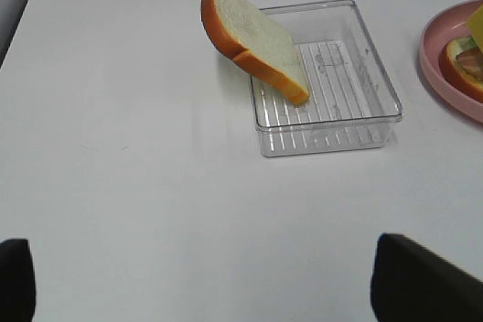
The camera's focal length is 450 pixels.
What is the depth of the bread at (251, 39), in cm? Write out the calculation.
Actual size ≈ 13.8 cm
Edge pixels: (201, 2), (306, 80)
Apparent size = √((306 − 201)² + (80 − 2)²) = 131 px
Depth = focal length × actual size / apparent size = 450 × 13.8 / 131 = 47.4 cm
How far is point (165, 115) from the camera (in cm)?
49.8
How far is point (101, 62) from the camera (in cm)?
56.6
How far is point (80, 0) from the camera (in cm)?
66.2
